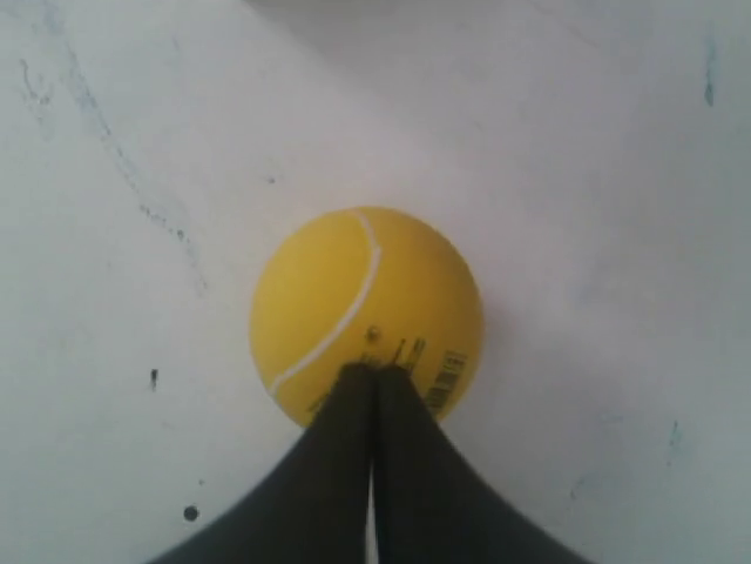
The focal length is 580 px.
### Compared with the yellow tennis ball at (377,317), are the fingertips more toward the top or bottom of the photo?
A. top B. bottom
B. bottom

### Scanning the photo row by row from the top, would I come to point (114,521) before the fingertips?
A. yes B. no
B. no

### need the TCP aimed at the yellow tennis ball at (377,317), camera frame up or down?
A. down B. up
B. up

